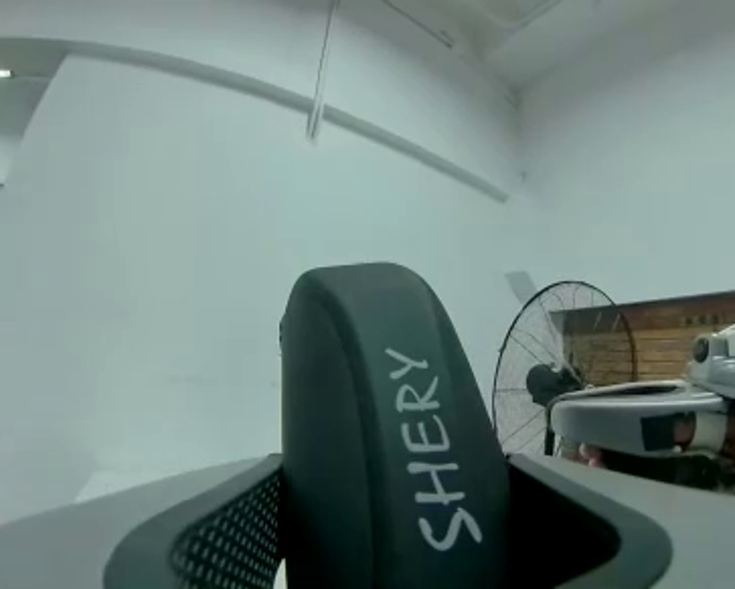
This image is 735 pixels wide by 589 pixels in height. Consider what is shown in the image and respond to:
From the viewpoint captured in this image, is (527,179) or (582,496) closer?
(582,496)

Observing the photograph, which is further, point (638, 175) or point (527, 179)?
point (527, 179)

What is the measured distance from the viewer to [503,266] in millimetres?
1641

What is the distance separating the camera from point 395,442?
79 millimetres

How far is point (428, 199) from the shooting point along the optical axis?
1.400m

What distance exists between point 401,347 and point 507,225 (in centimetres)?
187.0

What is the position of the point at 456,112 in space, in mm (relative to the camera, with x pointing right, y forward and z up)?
(477, 1534, 1022)

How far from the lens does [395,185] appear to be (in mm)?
1310

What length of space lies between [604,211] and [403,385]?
1.827 m

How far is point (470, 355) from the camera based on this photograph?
140.8 centimetres

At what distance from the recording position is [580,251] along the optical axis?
4.697ft

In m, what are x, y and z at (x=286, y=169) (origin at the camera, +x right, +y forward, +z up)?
(-0.294, 1.062, 0.454)

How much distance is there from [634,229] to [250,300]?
175.2 centimetres

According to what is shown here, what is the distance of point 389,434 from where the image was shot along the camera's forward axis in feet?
0.264

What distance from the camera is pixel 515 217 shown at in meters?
1.696

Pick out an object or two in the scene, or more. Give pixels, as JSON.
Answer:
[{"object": "case", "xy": [389, 553]}]

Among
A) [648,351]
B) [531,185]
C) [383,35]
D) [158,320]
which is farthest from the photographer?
[531,185]

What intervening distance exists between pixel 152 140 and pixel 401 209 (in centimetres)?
96.9
